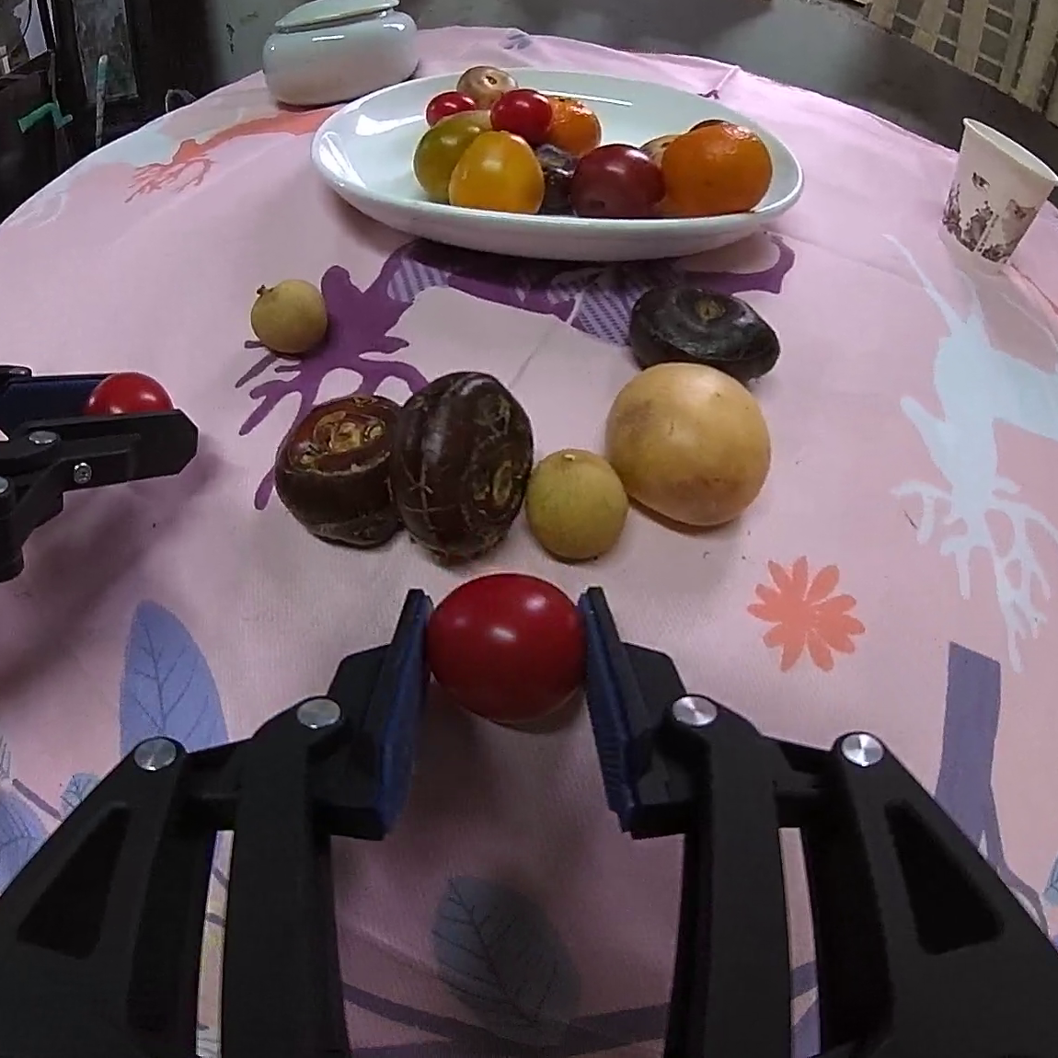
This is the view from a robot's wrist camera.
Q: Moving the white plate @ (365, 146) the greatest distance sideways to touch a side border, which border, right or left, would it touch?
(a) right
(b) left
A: (a)
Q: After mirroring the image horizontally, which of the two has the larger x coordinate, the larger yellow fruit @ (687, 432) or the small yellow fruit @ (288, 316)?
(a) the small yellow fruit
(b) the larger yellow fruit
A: (a)
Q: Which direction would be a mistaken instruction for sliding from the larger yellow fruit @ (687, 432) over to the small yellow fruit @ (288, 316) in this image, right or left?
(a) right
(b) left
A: (a)
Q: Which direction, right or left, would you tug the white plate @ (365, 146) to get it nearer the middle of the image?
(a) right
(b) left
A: (a)
